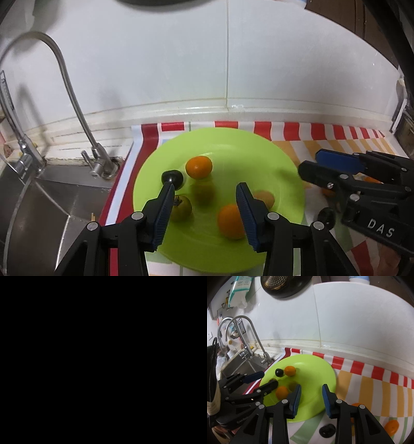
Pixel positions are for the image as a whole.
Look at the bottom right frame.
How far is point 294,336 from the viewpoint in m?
0.29

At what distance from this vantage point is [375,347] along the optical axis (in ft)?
0.56

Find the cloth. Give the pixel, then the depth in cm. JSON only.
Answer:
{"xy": [375, 379], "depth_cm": 17.4}

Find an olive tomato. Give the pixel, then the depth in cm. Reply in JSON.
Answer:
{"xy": [293, 385], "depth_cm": 20.7}

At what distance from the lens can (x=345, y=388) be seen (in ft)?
0.59

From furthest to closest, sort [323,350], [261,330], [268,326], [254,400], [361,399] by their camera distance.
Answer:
1. [261,330]
2. [268,326]
3. [323,350]
4. [361,399]
5. [254,400]

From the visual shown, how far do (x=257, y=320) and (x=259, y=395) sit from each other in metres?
0.43

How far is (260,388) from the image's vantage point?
107 millimetres

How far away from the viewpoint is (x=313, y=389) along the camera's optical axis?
0.614ft

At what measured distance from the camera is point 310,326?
0.23 meters

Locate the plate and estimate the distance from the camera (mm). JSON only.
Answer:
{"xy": [323, 366], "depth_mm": 224}

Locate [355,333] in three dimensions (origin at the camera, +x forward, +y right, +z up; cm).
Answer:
(17.9, 11.7, 8.6)

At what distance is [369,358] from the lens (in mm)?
188

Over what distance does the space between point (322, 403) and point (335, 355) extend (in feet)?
0.50

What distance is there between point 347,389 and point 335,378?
4.3cm

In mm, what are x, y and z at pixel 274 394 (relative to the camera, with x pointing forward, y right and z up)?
(189, -100, -80)

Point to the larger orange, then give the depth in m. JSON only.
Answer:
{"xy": [282, 392], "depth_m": 0.163}

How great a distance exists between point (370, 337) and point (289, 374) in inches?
9.86

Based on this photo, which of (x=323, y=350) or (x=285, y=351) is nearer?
(x=323, y=350)

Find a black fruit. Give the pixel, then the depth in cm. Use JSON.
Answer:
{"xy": [326, 430], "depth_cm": 10.0}

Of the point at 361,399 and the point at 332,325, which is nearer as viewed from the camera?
the point at 361,399

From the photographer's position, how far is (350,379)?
0.20 metres
